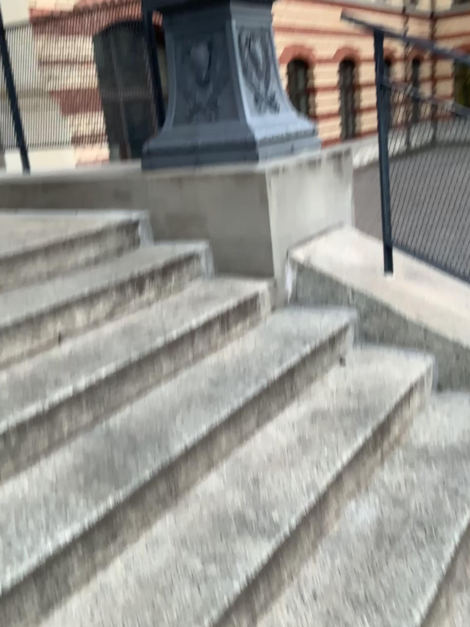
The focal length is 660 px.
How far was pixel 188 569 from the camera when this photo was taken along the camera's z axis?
151 cm

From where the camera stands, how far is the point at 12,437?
1.70 meters

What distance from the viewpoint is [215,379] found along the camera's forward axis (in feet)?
6.94

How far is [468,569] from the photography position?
1.80 m

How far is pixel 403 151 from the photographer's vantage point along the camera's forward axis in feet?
8.68

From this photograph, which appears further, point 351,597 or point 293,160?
point 293,160

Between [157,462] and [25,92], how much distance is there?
2.86 meters

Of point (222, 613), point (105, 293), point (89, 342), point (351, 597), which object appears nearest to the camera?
point (222, 613)

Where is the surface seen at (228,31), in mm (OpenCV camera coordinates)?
(-29, -1211, 2790)

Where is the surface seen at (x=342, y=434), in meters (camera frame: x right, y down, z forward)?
(0.32, 0.37, 1.99)

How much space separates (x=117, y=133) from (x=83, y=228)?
972mm

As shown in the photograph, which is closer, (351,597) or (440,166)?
(351,597)

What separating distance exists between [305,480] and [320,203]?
1615 millimetres

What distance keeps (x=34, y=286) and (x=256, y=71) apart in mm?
1389

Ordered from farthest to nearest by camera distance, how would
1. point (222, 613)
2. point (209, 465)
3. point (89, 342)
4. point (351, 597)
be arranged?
point (89, 342), point (209, 465), point (351, 597), point (222, 613)

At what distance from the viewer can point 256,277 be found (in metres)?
2.74

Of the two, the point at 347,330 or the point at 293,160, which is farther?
the point at 293,160

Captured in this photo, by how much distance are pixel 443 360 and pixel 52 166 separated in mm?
2486

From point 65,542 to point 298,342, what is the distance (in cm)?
117

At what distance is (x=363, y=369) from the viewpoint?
96.0 inches

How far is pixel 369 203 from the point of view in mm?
3152

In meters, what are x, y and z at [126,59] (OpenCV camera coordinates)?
(-0.55, -1.29, 3.32)

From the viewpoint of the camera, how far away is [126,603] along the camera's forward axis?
1.41 metres
